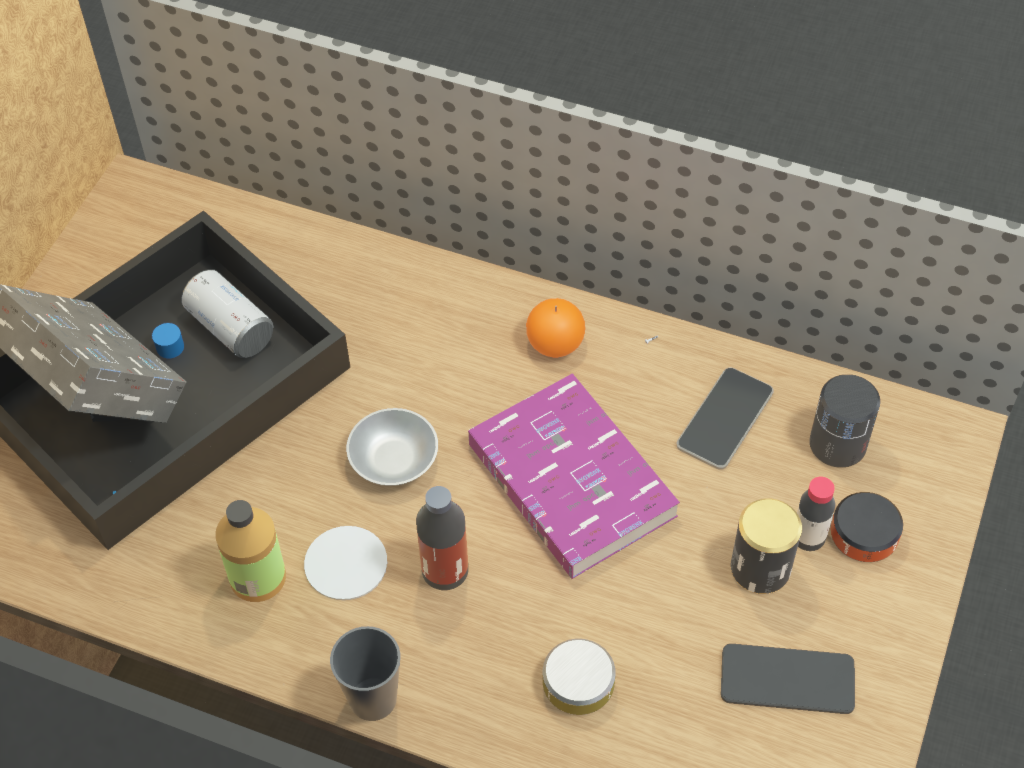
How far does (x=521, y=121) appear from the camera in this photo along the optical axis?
2189 millimetres

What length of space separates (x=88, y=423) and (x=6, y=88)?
1.455 feet

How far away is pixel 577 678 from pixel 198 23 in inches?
41.10

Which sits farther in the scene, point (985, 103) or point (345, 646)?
point (985, 103)

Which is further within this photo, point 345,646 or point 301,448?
point 301,448

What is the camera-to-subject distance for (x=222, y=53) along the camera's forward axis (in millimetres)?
2310

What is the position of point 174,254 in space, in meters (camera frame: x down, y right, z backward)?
(-0.178, -0.464, -2.275)

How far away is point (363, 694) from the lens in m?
1.843

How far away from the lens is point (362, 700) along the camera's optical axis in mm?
1863

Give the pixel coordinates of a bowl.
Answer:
(392,446)

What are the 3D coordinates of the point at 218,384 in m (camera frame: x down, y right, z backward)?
(0.001, -0.391, -2.204)

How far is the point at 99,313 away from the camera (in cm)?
216.1

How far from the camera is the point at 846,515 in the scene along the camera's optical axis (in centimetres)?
203.8

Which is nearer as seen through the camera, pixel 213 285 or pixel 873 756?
pixel 873 756

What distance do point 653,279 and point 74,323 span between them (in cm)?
80.1

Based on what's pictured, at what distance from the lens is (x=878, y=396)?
6.729 ft

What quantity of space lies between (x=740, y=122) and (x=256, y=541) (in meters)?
2.149

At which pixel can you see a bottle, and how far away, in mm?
[442, 540], 1926 mm

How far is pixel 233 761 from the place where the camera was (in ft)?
4.374
